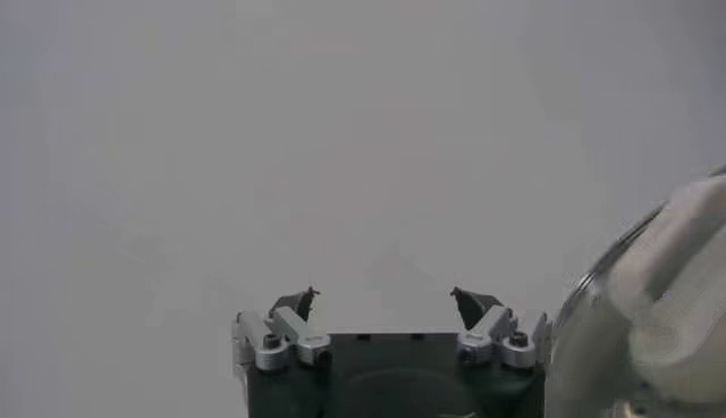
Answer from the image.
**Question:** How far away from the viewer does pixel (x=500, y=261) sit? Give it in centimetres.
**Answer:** 50.1 centimetres

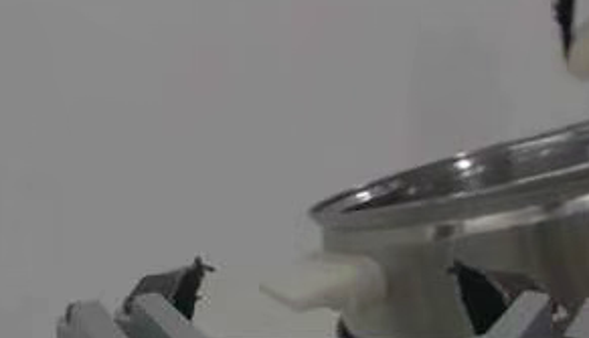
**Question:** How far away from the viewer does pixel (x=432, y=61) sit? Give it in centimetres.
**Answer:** 72.7 centimetres

